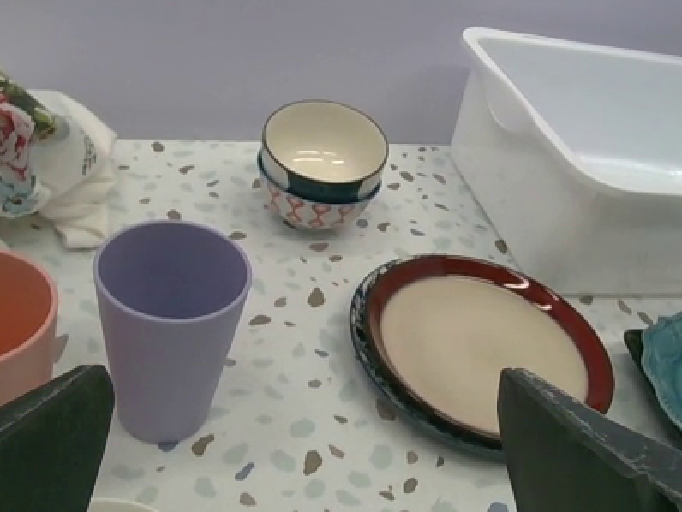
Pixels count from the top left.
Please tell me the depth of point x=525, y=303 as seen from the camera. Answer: approx. 588 mm
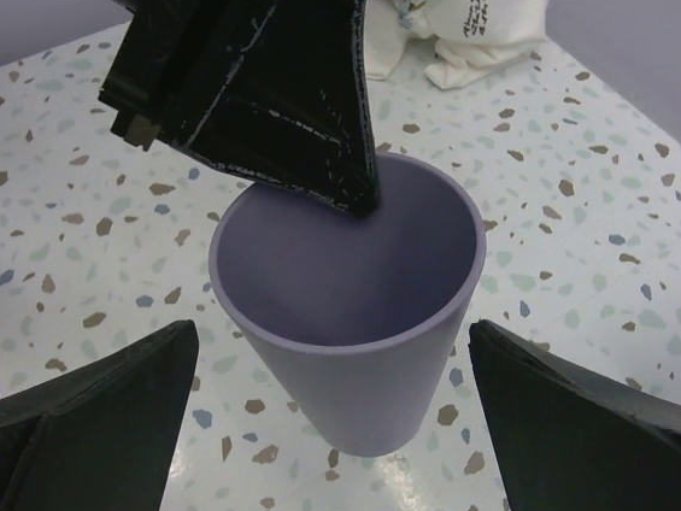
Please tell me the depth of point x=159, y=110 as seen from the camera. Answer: approx. 119 mm
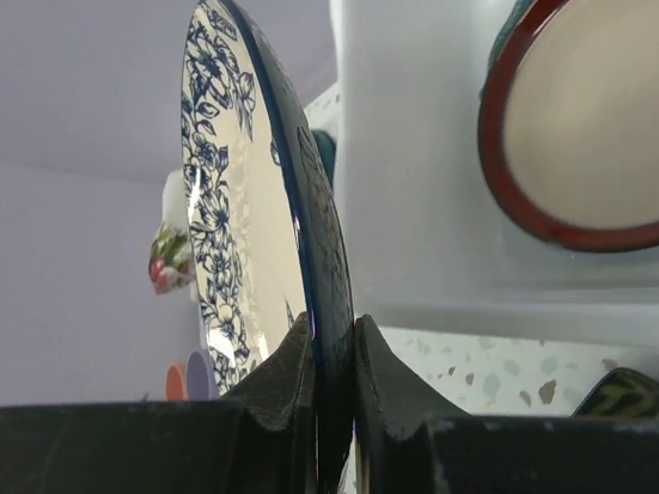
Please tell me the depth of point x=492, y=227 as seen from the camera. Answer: approx. 381 mm
